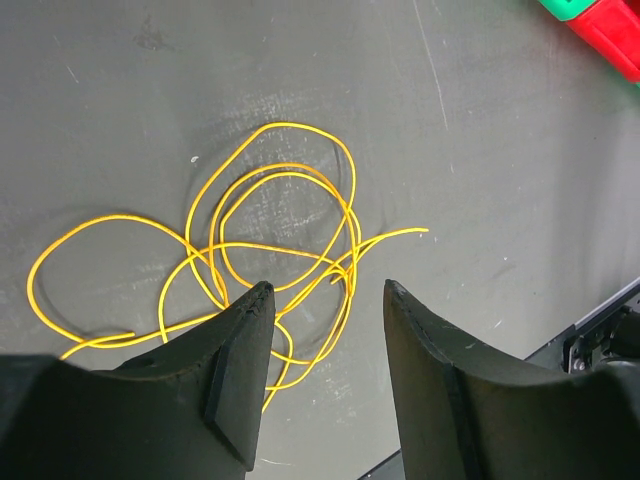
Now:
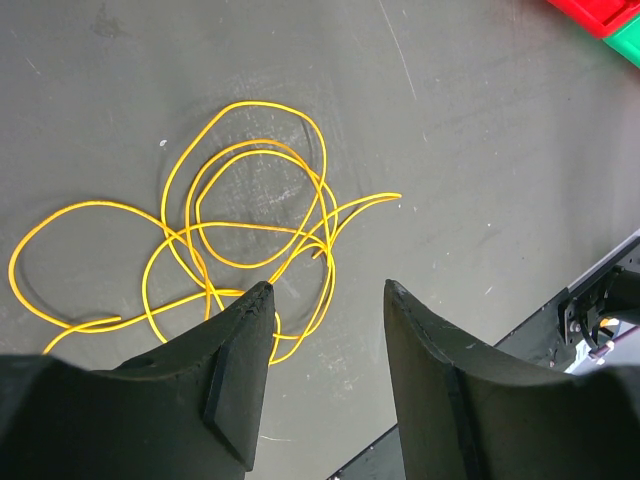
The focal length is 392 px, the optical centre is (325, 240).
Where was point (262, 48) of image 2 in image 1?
[302, 70]
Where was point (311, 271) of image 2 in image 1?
[328, 296]
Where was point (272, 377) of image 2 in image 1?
[279, 401]
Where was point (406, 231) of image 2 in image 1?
[424, 261]
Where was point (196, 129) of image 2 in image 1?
[229, 147]
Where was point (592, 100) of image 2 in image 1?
[617, 140]
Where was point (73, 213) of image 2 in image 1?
[98, 226]
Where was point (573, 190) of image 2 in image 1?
[589, 228]
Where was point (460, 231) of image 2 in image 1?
[477, 263]
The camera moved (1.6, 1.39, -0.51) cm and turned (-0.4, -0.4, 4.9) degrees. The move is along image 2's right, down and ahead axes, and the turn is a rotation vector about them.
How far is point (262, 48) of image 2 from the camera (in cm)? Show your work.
Match in image 1: (302, 70)
Lens distortion: small
Corrected for the turn = (302, 70) rotated by (0.4, 0.4, -4.9) degrees = (290, 69)
Disparity in x = 290 - 262 = 28 px
Pixels from centre = 290 - 325 = -35 px
Depth = (focal length * move right - pixels from centre * move ahead) / disparity = (392 * 1.6 - (-35) * (-0.51)) / 28 = (627.2 - 17.85) / 28 = 609.35 / 28 = 21.8 cm
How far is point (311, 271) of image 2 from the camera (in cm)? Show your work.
Match in image 1: (328, 296)
Lens distortion: small
Corrected for the turn = (328, 296) rotated by (0.4, 0.4, -4.9) degrees = (335, 293)
Disparity in x = 335 - 311 = 24 px
Pixels from centre = 335 - 325 = 10 px
Depth = (focal length * move right - pixels from centre * move ahead) / disparity = (392 * 1.6 - 10 * (-0.51)) / 24 = (627.2 - (-5.1)) / 24 = 632.3 / 24 = 26.3 cm
